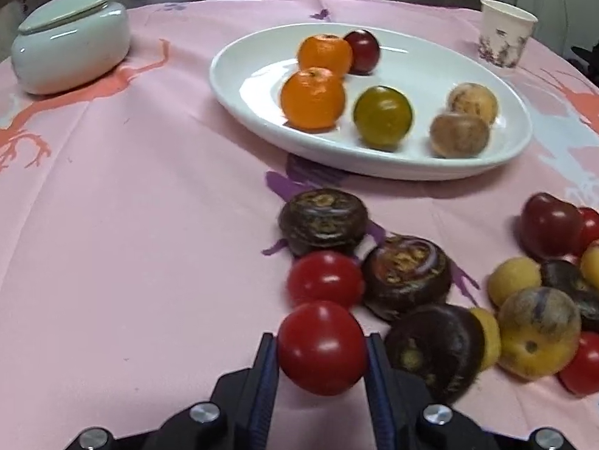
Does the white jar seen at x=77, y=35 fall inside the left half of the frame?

yes

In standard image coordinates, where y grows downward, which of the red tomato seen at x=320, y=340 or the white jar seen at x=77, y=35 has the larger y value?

the red tomato

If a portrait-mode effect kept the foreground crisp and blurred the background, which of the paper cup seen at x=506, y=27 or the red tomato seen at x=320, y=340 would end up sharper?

the red tomato

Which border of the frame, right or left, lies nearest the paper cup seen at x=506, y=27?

right

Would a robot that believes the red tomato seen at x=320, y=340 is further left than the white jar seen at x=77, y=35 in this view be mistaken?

yes

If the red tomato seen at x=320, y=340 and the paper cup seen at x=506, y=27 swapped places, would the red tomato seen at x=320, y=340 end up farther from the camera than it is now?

yes

